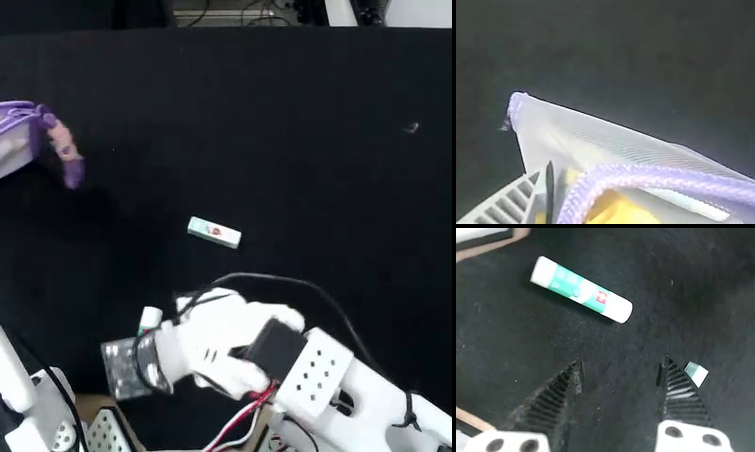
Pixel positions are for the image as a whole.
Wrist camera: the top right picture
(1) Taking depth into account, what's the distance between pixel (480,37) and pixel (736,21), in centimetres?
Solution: About 20cm, straight-line.
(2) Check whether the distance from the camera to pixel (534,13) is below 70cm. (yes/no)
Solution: Yes
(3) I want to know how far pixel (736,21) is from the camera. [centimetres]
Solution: Roughly 34cm.
